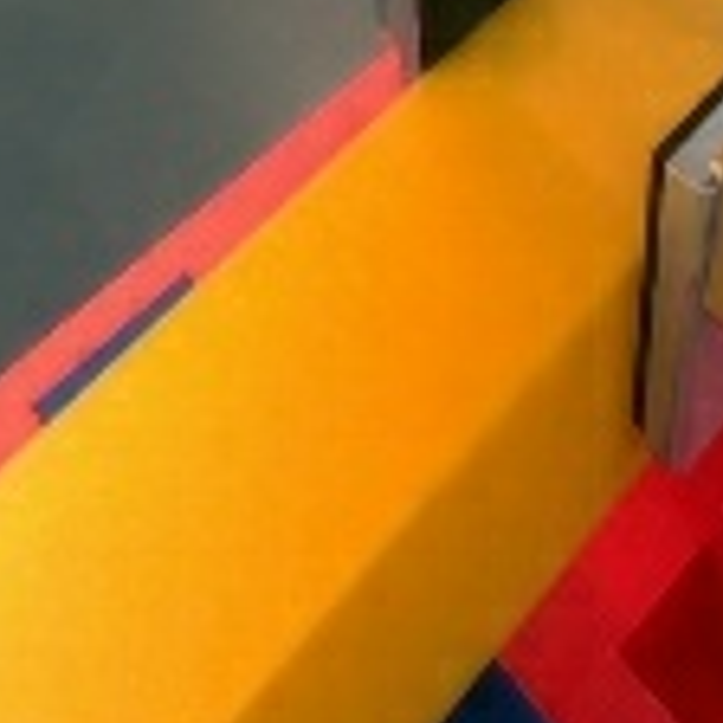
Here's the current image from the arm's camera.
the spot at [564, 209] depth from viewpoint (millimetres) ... 119
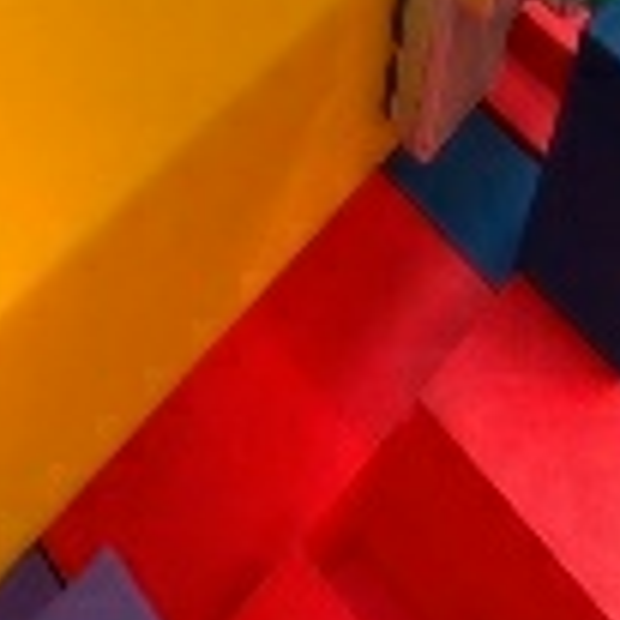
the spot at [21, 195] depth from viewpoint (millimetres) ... 93
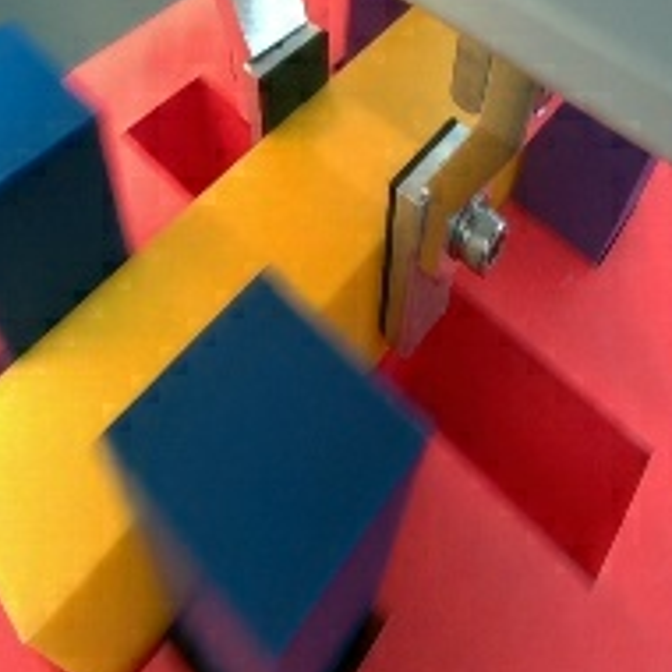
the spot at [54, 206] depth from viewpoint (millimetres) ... 93
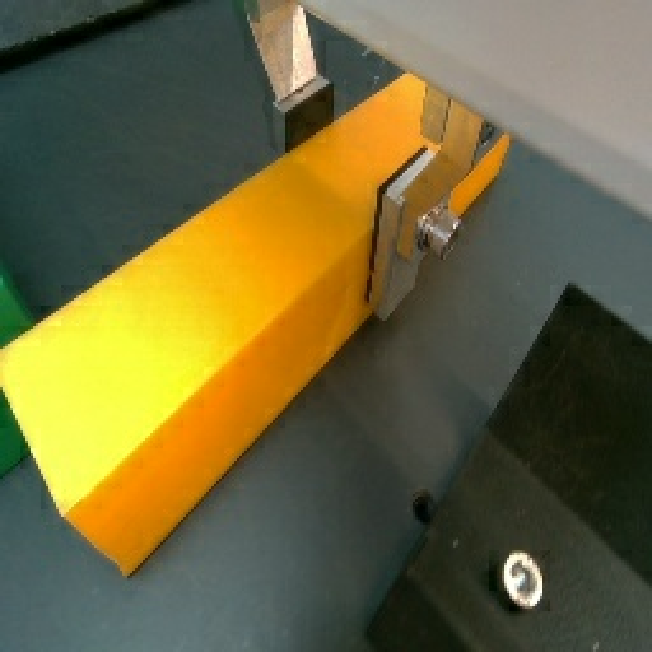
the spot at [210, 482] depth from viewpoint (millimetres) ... 112
